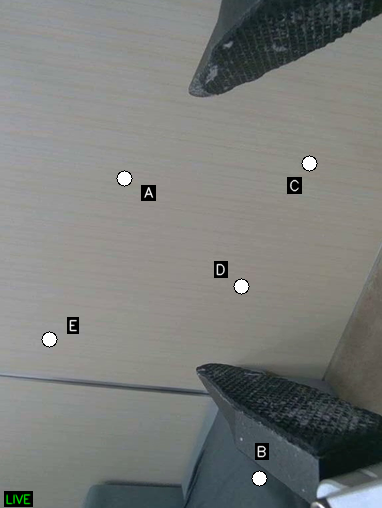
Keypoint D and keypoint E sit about 46.4 centimetres from each other.
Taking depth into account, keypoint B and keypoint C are 75.8 centimetres apart.
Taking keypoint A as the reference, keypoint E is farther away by 13.1 centimetres.
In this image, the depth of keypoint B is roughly 69.1 centimetres.
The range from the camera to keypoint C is 87.3 centimetres.
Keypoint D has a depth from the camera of 97.5 centimetres.
